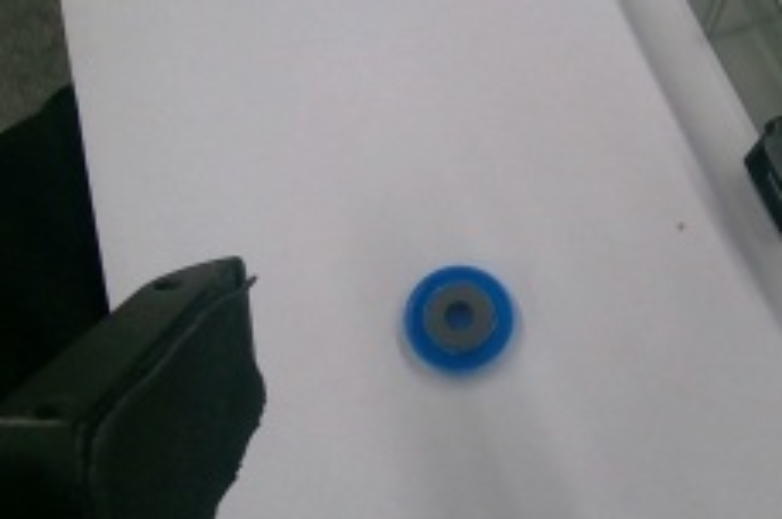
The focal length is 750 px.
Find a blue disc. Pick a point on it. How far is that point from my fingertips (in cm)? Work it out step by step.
Where the fingertips would meet: pixel (549, 289), depth ≈ 11.2 cm
Blue disc: pixel (459, 322), depth ≈ 20.0 cm
Forward = object depth − fingertip depth = 20.0 − 11.2 = 8.8 cm
Right of the fingertips ≈ -1.7 cm
Down from the fingertips ≈ 1.4 cm
Total distance = √(forward² + right² + down²) = √(8.8² + (-1.7)² + 1.4²) = 9.1 cm
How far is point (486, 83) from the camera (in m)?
0.23
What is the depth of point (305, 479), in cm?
19.0
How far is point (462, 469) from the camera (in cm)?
19.1
